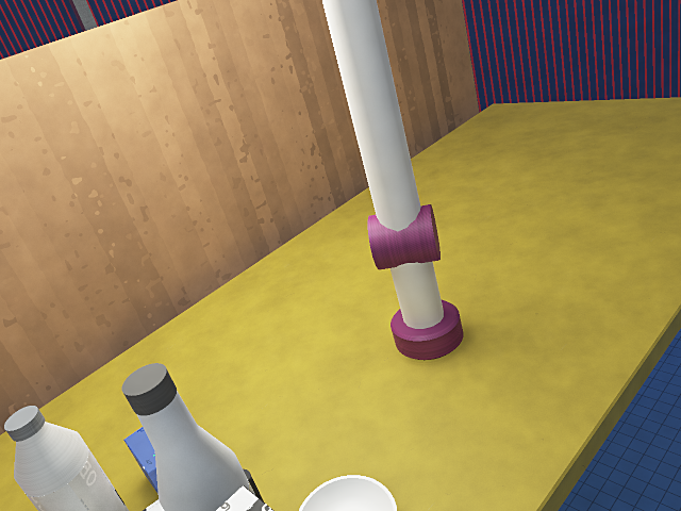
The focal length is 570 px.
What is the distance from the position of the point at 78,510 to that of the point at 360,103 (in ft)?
1.496

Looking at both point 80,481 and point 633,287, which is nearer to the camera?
point 80,481

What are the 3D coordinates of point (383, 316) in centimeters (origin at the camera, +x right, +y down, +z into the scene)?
(5.7, 8.1, 75.0)

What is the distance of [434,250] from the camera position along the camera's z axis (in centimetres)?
59.0

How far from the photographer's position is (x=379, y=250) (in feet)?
1.961

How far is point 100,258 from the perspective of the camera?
2.769 ft

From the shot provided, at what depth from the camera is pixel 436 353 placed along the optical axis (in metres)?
0.645

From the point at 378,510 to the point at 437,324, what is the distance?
22.6cm

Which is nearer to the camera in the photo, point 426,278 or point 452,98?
point 426,278

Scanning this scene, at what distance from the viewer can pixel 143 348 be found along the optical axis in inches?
33.01

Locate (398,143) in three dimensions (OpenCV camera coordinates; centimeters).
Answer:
(5.6, -11.0, 55.7)

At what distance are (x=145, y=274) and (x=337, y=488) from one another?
53.1 cm

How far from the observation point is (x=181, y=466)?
1.195ft

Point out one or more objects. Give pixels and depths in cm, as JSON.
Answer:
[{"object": "bottle", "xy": [57, 466], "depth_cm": 48.0}]

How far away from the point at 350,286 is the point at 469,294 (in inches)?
7.02

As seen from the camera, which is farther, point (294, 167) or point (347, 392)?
point (294, 167)

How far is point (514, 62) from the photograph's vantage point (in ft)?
8.842

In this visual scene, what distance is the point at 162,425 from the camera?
1.157 ft
